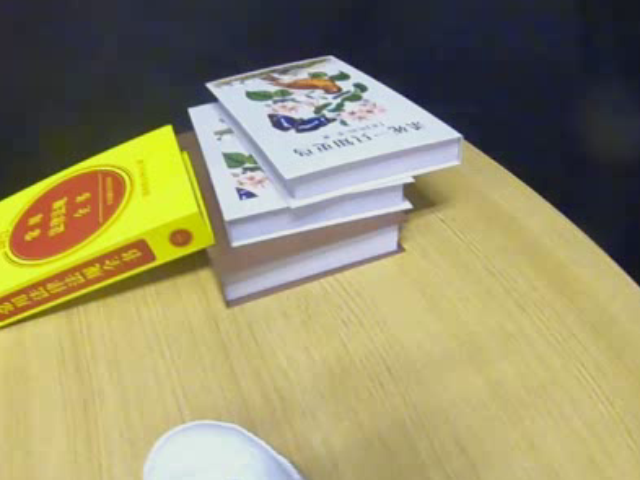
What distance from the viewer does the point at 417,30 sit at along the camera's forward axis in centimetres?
69.4

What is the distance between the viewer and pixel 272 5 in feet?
2.034

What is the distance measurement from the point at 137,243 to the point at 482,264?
0.283m

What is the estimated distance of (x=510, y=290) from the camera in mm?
411

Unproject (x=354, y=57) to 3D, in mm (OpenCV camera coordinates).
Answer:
(64, -284, 698)

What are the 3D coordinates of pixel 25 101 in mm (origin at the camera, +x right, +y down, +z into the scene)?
(-342, -215, 574)

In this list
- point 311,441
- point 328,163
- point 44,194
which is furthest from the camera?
point 44,194

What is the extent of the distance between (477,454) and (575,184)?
0.796 m

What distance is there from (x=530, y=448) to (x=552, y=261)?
0.675 feet

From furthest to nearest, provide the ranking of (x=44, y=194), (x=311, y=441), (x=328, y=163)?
(x=44, y=194), (x=328, y=163), (x=311, y=441)

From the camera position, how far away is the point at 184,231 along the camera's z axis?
406 millimetres

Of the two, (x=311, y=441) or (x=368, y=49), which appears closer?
(x=311, y=441)

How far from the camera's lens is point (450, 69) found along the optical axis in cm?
73.8

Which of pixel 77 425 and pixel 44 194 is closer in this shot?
pixel 77 425

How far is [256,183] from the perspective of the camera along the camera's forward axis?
1.422ft

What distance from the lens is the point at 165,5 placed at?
57.4 cm

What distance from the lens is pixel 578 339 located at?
36.2cm

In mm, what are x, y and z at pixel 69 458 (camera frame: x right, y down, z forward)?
(-156, 161, 288)

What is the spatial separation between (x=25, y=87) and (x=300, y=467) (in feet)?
1.895

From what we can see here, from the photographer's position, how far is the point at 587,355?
0.349 metres

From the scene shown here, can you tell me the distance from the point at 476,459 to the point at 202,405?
0.181 m

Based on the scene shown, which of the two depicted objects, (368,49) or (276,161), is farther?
(368,49)

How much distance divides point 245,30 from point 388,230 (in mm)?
368
